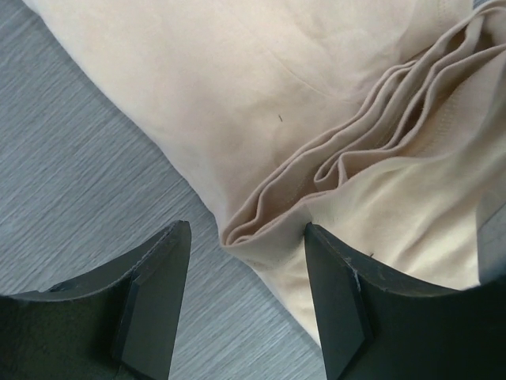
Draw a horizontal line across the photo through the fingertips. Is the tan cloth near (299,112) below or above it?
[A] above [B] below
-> [A]
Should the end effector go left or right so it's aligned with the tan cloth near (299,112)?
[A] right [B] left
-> [A]
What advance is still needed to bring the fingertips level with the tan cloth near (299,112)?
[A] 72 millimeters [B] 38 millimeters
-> [A]
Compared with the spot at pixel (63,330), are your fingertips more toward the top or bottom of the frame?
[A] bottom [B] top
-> [B]
